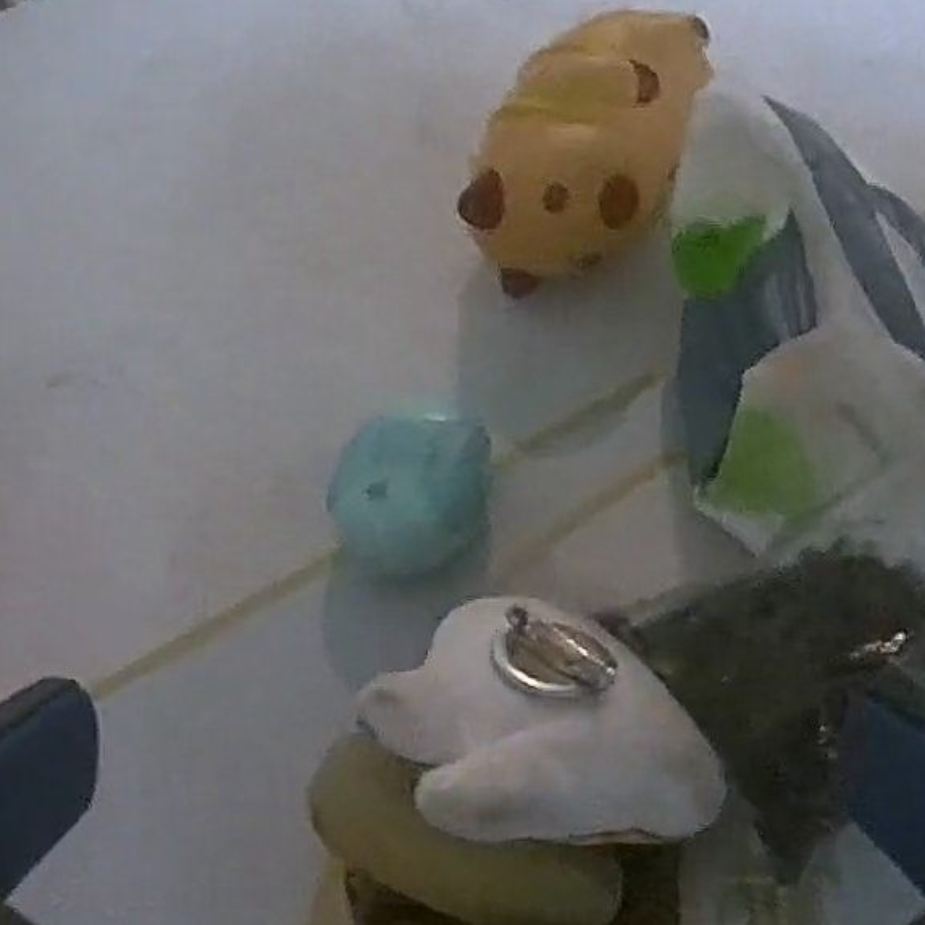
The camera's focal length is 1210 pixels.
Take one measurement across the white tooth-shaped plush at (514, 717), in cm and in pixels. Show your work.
Actual size ≈ 4.2 cm
Opposite edges: (438, 629), (617, 836)
Size in pixels = √((617 − 438)² + (836 − 629)²) = 274 px
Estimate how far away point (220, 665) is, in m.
0.231
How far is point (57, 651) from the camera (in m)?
0.237
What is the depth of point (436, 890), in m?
0.173
